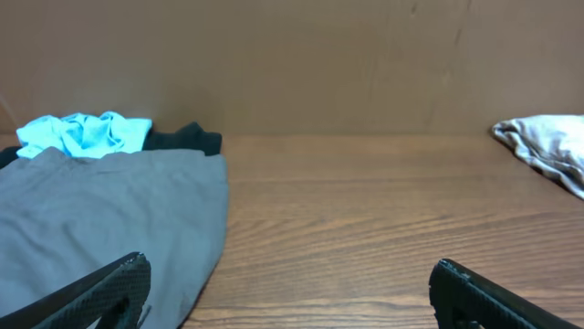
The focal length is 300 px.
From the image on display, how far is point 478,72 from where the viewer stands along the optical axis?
572mm

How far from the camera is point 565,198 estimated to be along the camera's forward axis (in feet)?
1.550

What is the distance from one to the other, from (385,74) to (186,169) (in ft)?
1.291

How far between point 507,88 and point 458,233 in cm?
38.6

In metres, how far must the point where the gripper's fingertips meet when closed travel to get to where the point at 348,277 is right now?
0.260

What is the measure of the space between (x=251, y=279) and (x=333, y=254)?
10.1 centimetres

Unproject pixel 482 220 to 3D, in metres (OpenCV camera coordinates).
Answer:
(0.270, 0.079, 0.420)

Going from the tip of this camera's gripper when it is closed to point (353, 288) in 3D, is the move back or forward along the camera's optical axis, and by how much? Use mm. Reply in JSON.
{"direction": "forward", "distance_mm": 224}

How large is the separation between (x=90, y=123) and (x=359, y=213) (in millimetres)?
465

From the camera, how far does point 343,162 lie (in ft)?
1.748

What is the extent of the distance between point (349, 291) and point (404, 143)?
1.253ft

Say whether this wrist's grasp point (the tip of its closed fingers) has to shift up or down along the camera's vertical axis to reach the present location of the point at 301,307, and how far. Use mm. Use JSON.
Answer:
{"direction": "down", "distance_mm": 110}

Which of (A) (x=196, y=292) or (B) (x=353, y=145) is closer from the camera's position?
(A) (x=196, y=292)

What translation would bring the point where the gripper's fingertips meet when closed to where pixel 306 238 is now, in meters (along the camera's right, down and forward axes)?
(0.017, 0.060, 0.281)

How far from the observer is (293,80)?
54.7 cm

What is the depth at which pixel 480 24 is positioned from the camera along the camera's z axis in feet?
1.701

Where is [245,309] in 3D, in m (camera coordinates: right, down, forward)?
(-0.047, 0.143, 0.294)

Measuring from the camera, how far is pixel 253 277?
326 millimetres

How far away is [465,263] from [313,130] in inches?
14.25

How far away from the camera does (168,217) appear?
1.132 feet

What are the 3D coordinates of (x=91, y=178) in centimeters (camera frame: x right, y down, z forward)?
(-27.0, 1.8, 39.4)

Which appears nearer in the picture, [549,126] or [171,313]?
[171,313]

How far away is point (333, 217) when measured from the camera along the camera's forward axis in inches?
16.19

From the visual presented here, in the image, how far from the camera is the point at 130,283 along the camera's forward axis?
0.084m

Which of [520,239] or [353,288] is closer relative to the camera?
[353,288]

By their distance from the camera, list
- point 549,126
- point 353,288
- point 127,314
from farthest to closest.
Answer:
point 549,126 > point 353,288 > point 127,314

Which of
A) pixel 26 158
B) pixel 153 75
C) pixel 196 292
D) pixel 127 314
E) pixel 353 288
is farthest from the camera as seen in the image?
pixel 153 75
